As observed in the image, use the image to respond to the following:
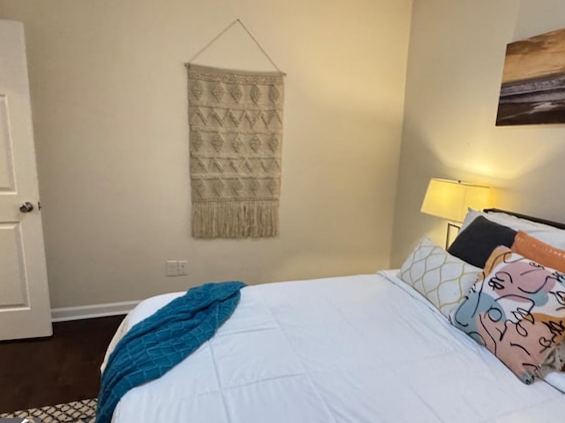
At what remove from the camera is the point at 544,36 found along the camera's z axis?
6.23 ft

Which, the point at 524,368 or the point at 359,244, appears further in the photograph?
the point at 359,244

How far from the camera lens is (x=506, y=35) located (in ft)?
7.03

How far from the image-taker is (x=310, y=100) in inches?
115

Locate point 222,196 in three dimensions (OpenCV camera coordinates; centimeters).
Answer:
(-48, -13, 284)

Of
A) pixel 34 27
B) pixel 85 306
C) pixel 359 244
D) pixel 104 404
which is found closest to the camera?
pixel 104 404

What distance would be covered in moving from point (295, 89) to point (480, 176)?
5.03 feet

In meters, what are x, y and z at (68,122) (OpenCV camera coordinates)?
(-1.50, -0.63, 2.49)

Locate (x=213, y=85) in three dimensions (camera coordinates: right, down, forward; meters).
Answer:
(-0.52, -0.96, 2.66)

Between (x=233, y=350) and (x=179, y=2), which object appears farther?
(x=179, y=2)

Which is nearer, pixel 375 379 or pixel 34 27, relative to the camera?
pixel 375 379

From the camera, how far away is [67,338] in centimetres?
252

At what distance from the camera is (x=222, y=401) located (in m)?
1.11

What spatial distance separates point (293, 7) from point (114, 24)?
4.33 ft

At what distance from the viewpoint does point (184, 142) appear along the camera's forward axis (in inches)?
107

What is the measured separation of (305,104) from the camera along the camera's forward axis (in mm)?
2914

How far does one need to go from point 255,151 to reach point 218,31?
0.93 metres

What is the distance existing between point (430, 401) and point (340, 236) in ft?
7.07

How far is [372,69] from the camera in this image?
301 cm

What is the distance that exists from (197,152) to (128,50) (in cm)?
84

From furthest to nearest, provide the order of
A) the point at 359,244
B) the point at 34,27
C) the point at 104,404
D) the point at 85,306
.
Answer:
the point at 359,244
the point at 85,306
the point at 34,27
the point at 104,404

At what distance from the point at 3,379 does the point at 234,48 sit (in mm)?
2597

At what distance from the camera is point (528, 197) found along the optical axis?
207cm
